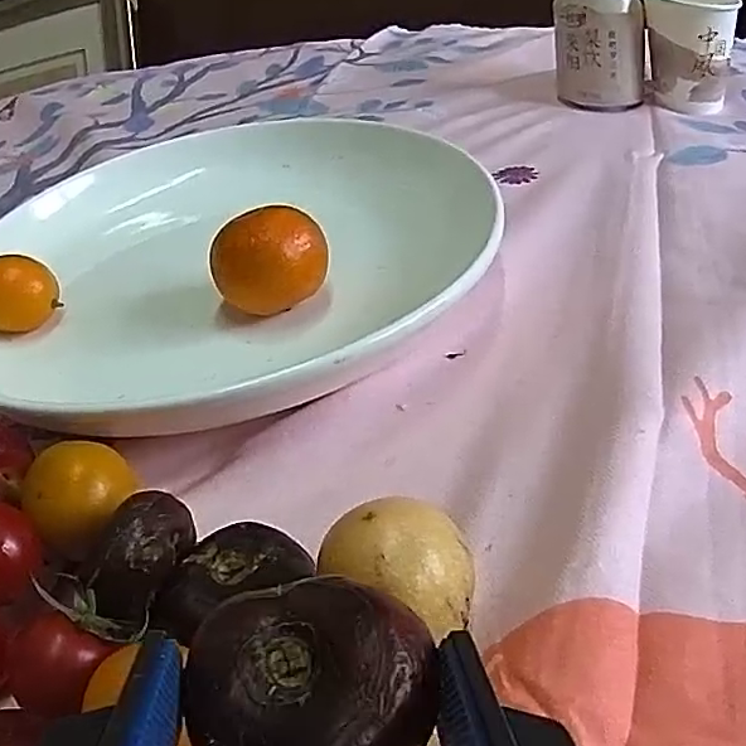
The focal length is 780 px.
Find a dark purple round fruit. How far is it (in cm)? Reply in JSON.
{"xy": [314, 702], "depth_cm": 11.0}
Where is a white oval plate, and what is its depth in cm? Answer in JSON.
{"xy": [182, 368], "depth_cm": 29.5}
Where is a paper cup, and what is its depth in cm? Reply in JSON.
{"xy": [688, 47], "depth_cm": 42.0}
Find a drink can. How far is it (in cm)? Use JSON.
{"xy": [600, 43], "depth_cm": 44.4}
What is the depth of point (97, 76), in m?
0.738
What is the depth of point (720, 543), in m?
0.197
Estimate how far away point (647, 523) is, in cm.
20.7
